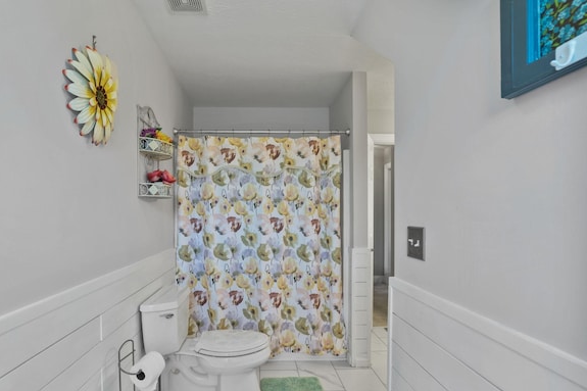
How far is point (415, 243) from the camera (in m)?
1.39
